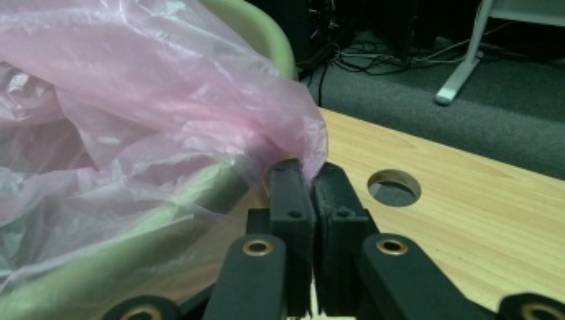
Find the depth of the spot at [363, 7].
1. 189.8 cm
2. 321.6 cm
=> 1. 189.8 cm
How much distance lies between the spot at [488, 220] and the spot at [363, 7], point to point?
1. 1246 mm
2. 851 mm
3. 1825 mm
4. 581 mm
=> 3. 1825 mm
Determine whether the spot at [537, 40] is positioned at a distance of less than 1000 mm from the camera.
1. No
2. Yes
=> 1. No
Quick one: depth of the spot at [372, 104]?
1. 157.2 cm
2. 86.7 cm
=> 1. 157.2 cm
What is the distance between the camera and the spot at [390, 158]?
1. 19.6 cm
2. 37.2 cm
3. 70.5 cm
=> 2. 37.2 cm
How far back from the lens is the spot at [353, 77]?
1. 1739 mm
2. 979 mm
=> 1. 1739 mm
